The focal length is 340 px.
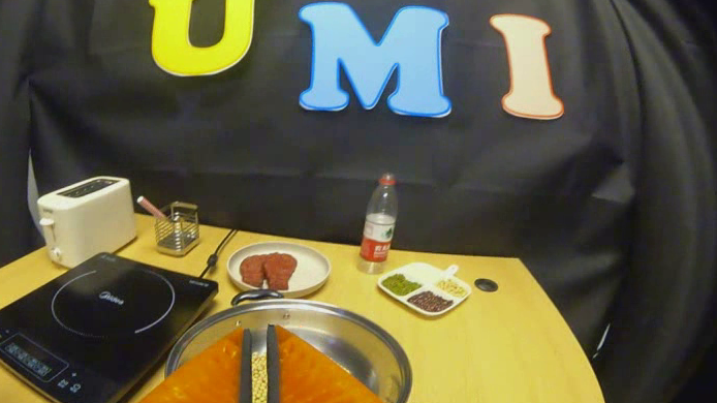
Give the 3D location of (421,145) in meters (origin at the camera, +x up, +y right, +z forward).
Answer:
(0.141, 0.149, 0.742)

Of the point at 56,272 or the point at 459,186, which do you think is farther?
the point at 459,186

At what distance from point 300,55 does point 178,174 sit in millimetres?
465

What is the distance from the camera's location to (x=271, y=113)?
0.724 meters

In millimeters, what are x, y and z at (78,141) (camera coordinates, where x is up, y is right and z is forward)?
(212, -816, 704)

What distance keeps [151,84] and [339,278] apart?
72.1 cm

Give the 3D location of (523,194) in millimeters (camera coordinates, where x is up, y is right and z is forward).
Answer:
(16, 421, 756)

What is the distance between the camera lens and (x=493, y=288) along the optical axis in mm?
639

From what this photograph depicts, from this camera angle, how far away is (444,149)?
743mm

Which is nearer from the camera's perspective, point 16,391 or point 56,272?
point 16,391

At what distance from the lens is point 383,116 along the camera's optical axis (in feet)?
2.385

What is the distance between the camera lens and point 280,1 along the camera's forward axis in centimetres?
64.9

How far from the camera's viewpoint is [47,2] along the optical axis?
1.659 ft

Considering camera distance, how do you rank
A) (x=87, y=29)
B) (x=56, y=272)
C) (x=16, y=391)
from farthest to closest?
(x=87, y=29) > (x=56, y=272) > (x=16, y=391)

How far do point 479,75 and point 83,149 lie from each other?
44.06 inches

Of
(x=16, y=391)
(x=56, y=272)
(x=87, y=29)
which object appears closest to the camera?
(x=16, y=391)

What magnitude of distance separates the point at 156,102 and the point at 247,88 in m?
0.259

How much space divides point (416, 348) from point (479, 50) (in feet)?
2.321

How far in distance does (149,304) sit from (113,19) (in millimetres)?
905

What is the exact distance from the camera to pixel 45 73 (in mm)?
592

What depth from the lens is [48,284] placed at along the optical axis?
12.35 inches

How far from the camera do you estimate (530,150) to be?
0.727 metres

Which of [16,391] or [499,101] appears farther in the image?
[499,101]
